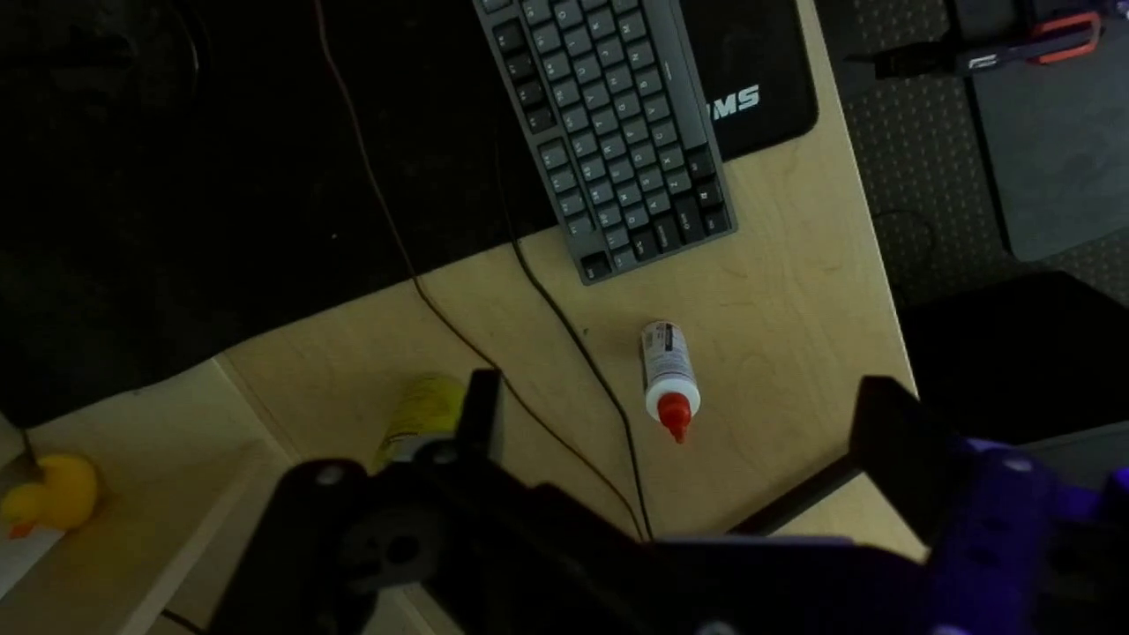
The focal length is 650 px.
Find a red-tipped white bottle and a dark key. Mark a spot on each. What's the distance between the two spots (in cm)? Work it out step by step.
Red-tipped white bottle: pixel (667, 358), depth: about 50.6 cm
Dark key: pixel (596, 265), depth: about 50.7 cm
Difference across the image: about 9.1 cm
Depth difference = 50.7 - 50.6 = 0.1 cm
Straight-line distance = sqrt(difference across the image^2 + depth difference^2) = sqrt(9.1^2 + 0.1^2) = 9.1 cm
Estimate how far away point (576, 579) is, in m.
0.080
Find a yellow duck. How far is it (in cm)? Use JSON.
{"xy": [65, 489], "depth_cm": 63.1}
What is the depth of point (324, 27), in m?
0.475
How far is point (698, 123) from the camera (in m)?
0.468
